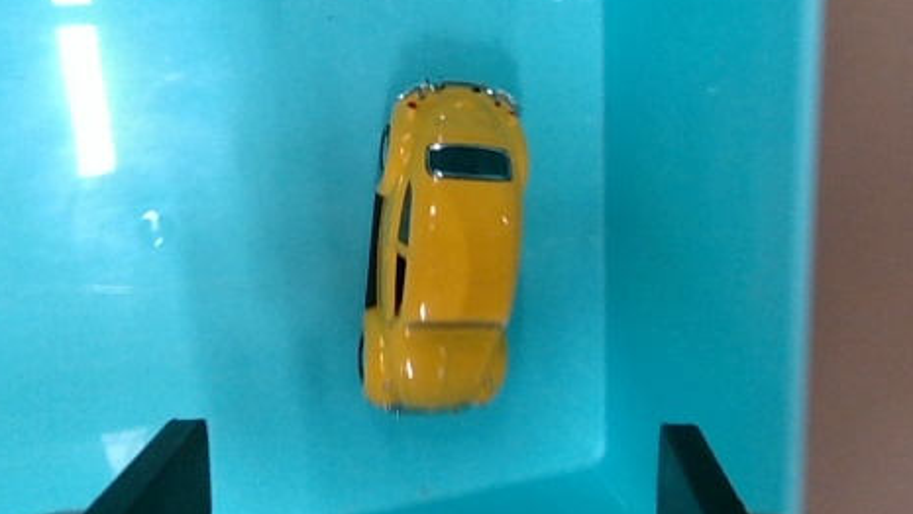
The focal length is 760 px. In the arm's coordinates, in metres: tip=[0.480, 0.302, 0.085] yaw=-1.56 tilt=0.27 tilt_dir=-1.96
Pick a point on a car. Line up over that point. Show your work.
Car: pixel (440, 271)
Where the gripper would land: (395, 319)
Error right in the image ≈ 0.013 m
Error up in the image ≈ 0.016 m
Image right, in the arm's axes = (cos(yaw), sin(yaw)) = (cos(-1.56), sin(-1.56)) = (0.011, -1.000)
Image up, in the arm's axes = (-sin(yaw), cos(yaw)) = (1.000, 0.011)
Move = error right * image right + error up * image up = 0.013 * (0.011, -1.000) + 0.016 * (1.000, 0.011) = (0.016, -0.013) m
Target = tip + move = (0.480, 0.302) + (0.016, -0.013) = (0.496, 0.289) m
Length of the move = sqrt(0.016^2 + (-0.013)^2) = 0.021 m
Lined up to begin with (within 0.02 m)? 0.021 >= 0.02, so no
